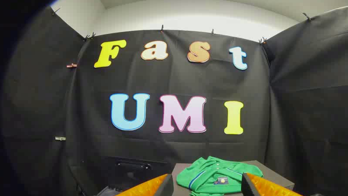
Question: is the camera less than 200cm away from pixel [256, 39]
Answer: Yes

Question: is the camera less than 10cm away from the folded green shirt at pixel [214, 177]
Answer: No

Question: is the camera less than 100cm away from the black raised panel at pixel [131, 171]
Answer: Yes

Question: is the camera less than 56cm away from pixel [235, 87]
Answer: No

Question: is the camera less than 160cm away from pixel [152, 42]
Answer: Yes

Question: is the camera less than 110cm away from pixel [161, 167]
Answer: Yes

